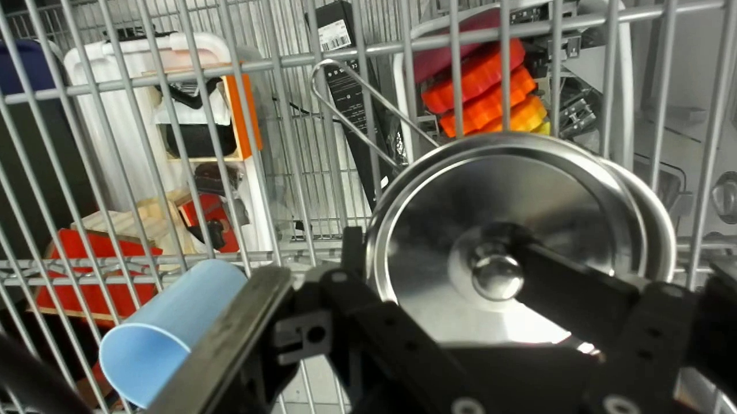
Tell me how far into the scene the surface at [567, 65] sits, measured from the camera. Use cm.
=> The camera is 58.9 cm from the surface at [567, 65].
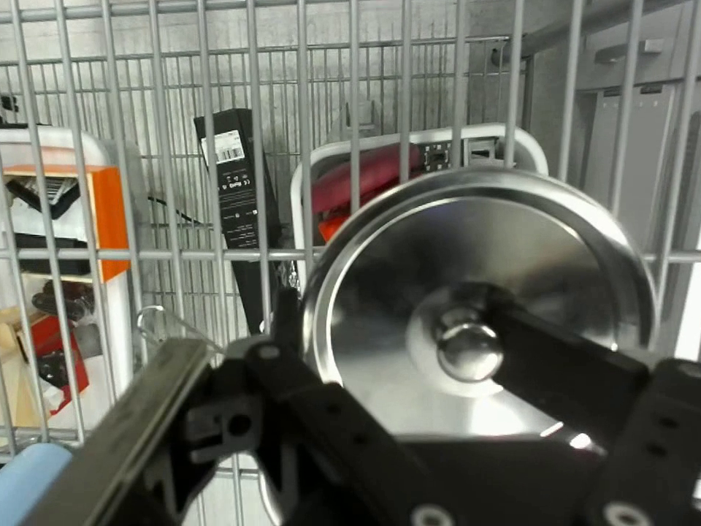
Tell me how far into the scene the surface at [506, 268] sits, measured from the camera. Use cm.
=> The camera is 17.2 cm from the surface at [506, 268].
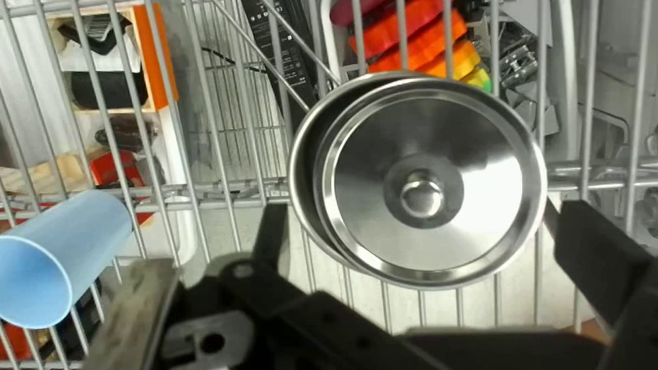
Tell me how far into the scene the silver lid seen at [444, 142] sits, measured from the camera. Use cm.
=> The camera is 21.8 cm from the silver lid seen at [444, 142].
